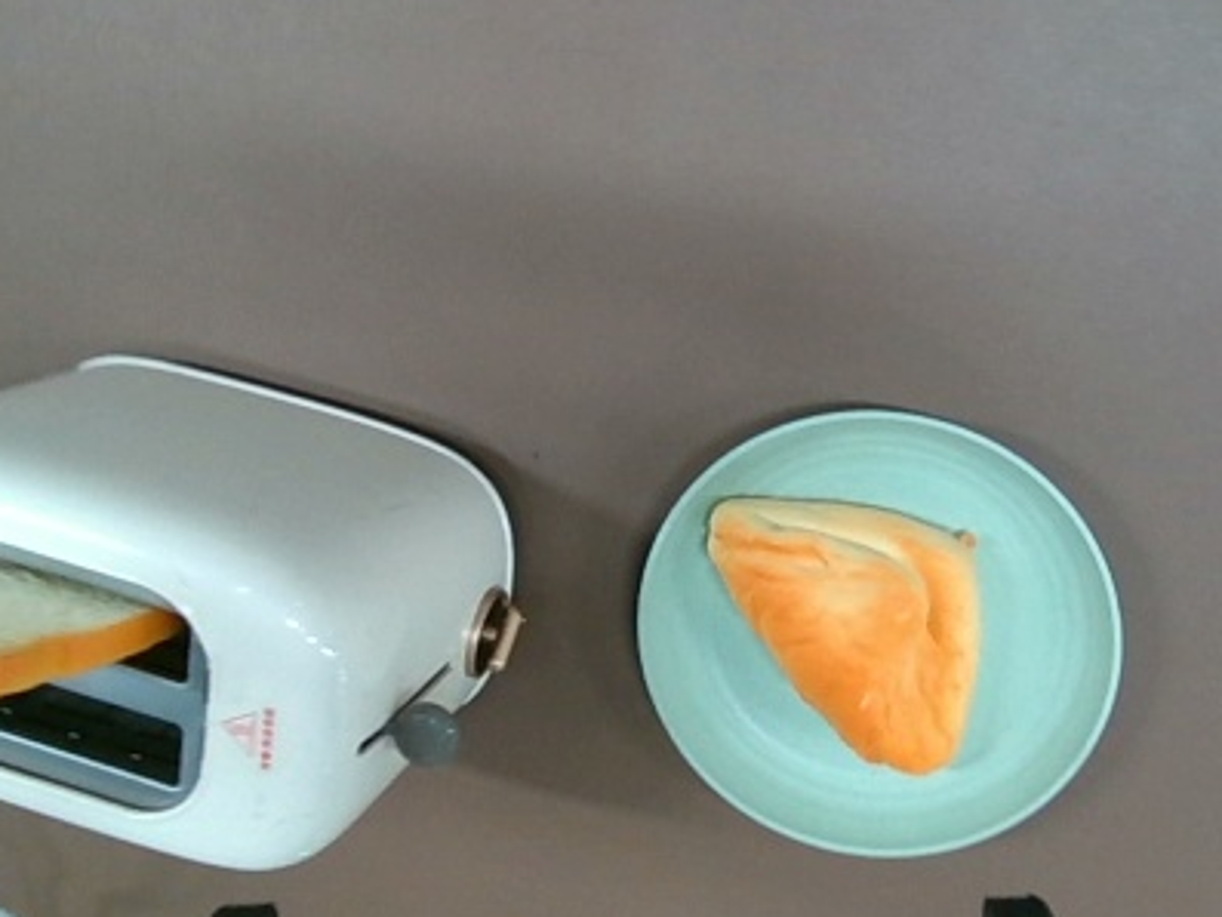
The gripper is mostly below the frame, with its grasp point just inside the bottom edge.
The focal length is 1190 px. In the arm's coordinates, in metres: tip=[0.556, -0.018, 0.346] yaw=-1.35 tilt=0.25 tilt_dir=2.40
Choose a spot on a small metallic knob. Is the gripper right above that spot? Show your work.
Small metallic knob: pixel (494, 635)
Where the gripper would land: (875, 385)
Offset right in the picture: about -0.155 m
Offset up in the picture: about -0.101 m
Picture right, in the arm's axes = (cos(yaw), sin(yaw)) = (cos(-1.35), sin(-1.35)) = (0.219, -0.976)
Picture up, in the arm's axes = (-sin(yaw), cos(yaw)) = (0.976, 0.219)
Move = offset right * picture right + offset up * picture up = -0.155 * (0.219, -0.976) + (-0.101) * (0.976, 0.219) = (-0.133, 0.129) m
Goal = tip + move = (0.556, -0.018) + (-0.133, 0.129) = (0.423, 0.111) m
Distance to move = sqrt((-0.133)^2 + 0.129^2) = 0.185 m
Lined up (within 0.02 m)? 0.185 >= 0.02, so no
